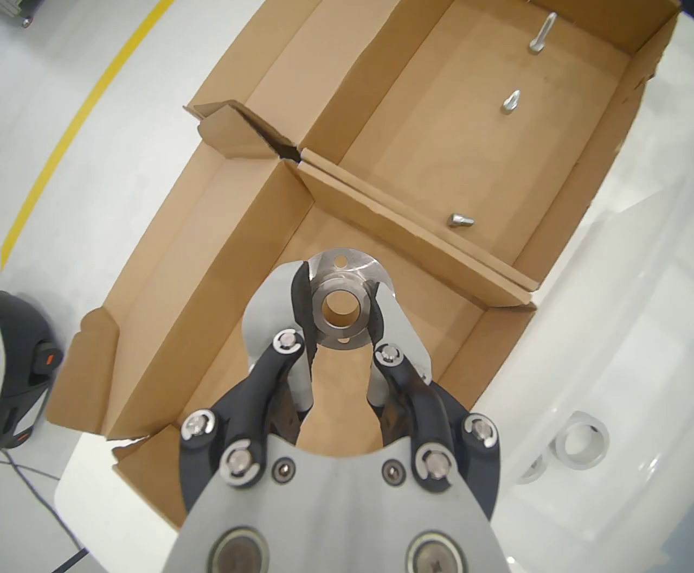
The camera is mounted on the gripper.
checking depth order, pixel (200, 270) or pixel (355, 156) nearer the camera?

Pixel (200, 270)

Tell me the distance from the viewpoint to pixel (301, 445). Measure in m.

0.258 metres

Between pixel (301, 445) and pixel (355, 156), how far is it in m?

0.303 metres

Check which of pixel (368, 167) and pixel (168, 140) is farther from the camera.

Pixel (168, 140)

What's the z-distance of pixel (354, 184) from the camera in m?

0.202 metres

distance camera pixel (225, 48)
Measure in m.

1.129 metres

